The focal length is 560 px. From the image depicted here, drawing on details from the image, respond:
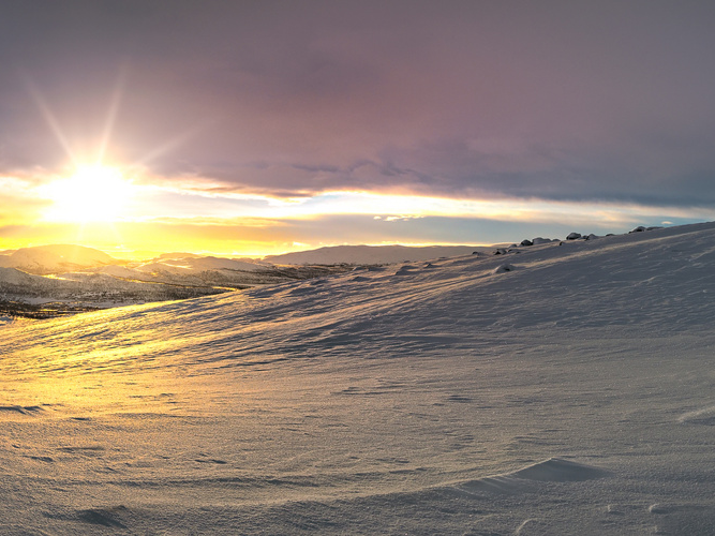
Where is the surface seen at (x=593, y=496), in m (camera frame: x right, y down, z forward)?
(1.09, 1.10, 2.92)

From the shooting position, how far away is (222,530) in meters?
2.40

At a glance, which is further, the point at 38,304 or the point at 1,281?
the point at 1,281

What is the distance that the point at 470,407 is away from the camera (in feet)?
16.4

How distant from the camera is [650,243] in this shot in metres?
15.1

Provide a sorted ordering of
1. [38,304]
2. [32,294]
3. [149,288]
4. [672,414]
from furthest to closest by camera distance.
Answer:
[149,288] → [32,294] → [38,304] → [672,414]

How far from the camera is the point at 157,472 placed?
10.3 feet

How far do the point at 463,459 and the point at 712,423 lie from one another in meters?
1.90

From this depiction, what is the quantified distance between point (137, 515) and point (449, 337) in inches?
270

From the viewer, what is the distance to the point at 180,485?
2.93m

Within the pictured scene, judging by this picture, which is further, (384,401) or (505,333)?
(505,333)

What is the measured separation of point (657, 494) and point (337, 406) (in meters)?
2.69

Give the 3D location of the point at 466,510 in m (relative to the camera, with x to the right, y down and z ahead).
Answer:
(0.48, 1.13, 2.72)

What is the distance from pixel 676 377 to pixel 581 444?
252 cm

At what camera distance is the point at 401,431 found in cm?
422

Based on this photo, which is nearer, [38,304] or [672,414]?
[672,414]

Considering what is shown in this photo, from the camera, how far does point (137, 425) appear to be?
4.29 meters

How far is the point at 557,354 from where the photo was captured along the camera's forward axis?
7395 millimetres

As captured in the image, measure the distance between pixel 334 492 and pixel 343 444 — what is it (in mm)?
932

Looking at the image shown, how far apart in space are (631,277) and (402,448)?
9393 mm

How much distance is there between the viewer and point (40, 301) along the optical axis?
2001 inches

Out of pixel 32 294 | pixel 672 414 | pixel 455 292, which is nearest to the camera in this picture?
pixel 672 414

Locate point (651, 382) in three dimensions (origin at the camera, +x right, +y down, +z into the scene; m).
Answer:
(2.64, 1.06, 5.72)
